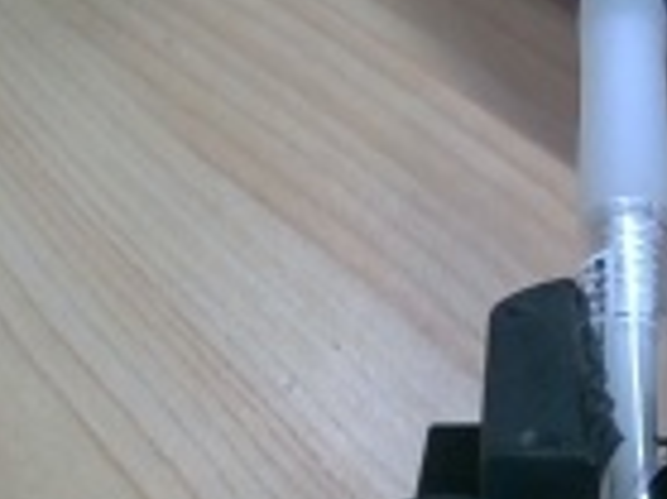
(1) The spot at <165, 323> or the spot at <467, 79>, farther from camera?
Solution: the spot at <467, 79>
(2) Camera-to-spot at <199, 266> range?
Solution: 18.7cm
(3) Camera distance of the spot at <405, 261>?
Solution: 18.1cm
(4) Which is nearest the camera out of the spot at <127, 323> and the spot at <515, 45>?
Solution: the spot at <127, 323>
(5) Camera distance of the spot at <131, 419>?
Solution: 16.9cm
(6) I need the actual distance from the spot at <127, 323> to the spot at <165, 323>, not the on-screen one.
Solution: 0.6cm
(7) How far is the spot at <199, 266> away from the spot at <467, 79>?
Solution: 6.5cm
